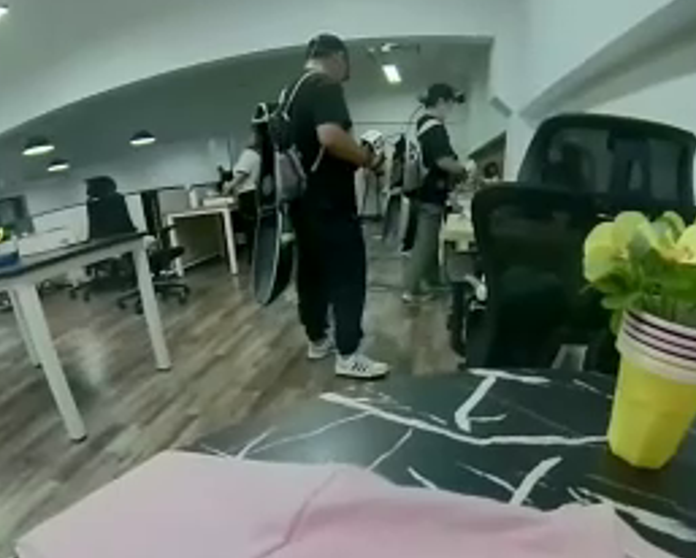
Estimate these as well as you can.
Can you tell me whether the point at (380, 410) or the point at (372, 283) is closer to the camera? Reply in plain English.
The point at (380, 410) is in front.
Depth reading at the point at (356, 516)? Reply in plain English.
0.18 meters from the camera.
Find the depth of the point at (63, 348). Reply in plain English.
2.60 meters or so.
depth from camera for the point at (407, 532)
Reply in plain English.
Around 0.17 meters.
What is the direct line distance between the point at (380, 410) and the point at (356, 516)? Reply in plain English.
Around 0.14 meters.
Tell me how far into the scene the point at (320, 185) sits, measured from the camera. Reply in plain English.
Roughly 1.74 meters.
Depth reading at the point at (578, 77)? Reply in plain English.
2.02 meters from the camera.
